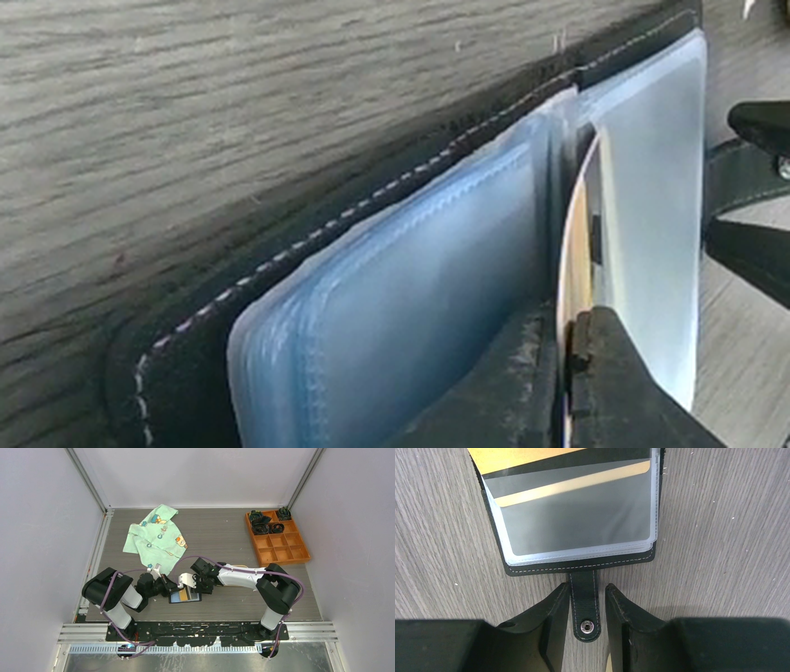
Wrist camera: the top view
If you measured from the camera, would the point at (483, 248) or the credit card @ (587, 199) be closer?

the point at (483, 248)

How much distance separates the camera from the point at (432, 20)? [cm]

12.9 cm

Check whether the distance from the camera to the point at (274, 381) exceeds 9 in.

no

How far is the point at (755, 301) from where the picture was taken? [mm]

294 mm

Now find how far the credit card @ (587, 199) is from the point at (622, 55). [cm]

3.3 cm

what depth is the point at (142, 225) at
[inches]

3.9 in

